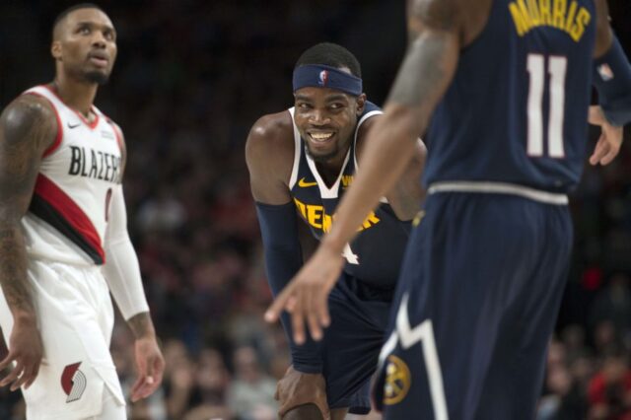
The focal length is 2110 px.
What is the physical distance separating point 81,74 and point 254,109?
80.3 feet

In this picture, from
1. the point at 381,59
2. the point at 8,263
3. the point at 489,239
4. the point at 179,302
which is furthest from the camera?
the point at 381,59

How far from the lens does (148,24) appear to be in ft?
124

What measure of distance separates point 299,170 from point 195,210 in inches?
803

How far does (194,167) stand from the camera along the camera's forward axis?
32187mm

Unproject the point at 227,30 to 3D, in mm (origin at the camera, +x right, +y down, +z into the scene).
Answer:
(-1594, -3251, 38094)

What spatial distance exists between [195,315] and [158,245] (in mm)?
2473

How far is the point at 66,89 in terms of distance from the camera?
11336mm

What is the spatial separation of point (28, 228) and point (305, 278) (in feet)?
15.2

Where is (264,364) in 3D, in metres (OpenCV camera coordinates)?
(-0.59, 1.80, 24.59)

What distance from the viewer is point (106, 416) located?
10547 mm

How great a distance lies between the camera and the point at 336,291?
435 inches

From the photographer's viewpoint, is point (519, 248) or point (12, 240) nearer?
point (519, 248)

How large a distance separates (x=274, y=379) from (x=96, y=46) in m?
12.2

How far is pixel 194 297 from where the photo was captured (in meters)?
27.1

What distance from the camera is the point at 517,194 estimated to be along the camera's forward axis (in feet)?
23.0

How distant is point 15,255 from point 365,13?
92.9 feet

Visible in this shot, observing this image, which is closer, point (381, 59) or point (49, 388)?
point (49, 388)

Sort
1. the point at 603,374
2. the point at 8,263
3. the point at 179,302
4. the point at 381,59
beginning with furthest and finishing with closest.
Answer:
the point at 381,59 → the point at 179,302 → the point at 603,374 → the point at 8,263

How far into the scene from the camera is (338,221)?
6609 millimetres

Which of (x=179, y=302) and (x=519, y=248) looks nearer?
(x=519, y=248)

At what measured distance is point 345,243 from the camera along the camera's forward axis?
6.62 m

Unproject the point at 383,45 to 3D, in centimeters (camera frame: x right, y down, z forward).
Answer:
(121, -294, 3772)
